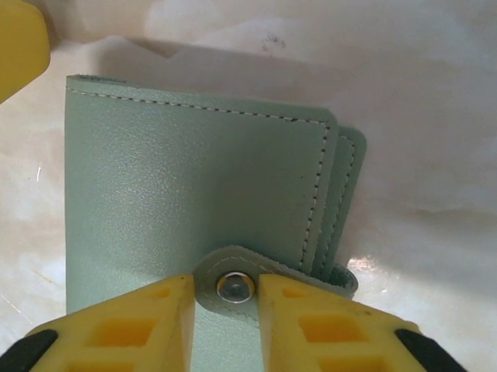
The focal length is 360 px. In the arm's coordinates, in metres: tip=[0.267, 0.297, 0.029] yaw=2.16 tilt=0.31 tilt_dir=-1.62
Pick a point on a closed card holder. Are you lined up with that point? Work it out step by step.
Closed card holder: pixel (198, 178)
Spot straight below the gripper: (227, 291)
Gap right in the picture: about -0.008 m
Gap up in the picture: about 0.029 m
Picture right, in the arm's axes = (cos(yaw), sin(yaw)) = (cos(2.16), sin(2.16)) = (-0.556, 0.831)
Picture up, in the arm's axes = (-sin(yaw), cos(yaw)) = (-0.831, -0.556)
Move = gap right * picture right + gap up * picture up = -0.008 * (-0.556, 0.831) + 0.029 * (-0.831, -0.556) = (-0.020, -0.023) m
New position = tip + move = (0.267, 0.297) + (-0.020, -0.023) = (0.247, 0.274) m
Length of the move = sqrt((-0.020)^2 + (-0.023)^2) = 0.030 m
Lined up (within 0.02 m)? 0.030 >= 0.02, so no
